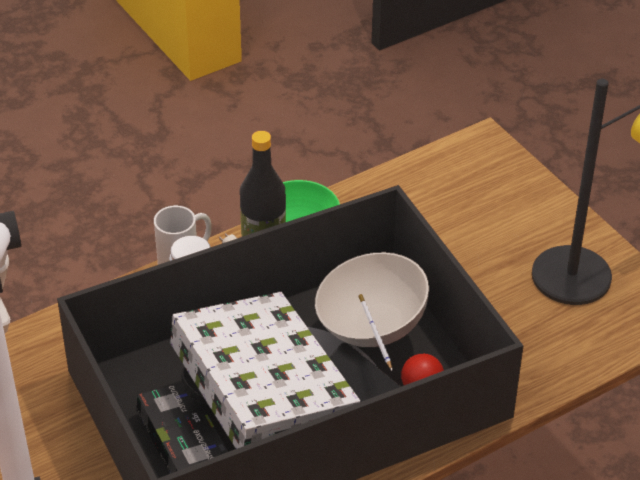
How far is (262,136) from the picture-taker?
2.599 meters

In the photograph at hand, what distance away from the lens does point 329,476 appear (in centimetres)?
244.9

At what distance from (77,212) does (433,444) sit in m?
1.568

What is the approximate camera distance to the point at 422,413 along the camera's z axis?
2452 millimetres

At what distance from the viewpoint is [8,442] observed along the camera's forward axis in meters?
2.264

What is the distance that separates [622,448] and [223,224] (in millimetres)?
1076

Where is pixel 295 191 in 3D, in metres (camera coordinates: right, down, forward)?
(-0.044, -0.086, 2.904)

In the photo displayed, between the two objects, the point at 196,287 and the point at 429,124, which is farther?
the point at 429,124

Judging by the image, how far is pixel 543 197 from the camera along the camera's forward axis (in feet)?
9.658

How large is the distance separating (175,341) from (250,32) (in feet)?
6.400

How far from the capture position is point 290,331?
2.524 meters

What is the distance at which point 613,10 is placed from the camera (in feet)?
14.531

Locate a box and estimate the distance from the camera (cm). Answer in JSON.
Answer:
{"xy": [258, 367], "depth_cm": 244.6}

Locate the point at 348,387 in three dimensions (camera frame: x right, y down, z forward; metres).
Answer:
(0.043, 0.220, 2.433)

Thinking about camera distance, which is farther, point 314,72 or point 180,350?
point 314,72

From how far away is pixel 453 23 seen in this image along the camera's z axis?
4.383 m

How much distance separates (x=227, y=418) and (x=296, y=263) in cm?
40.3
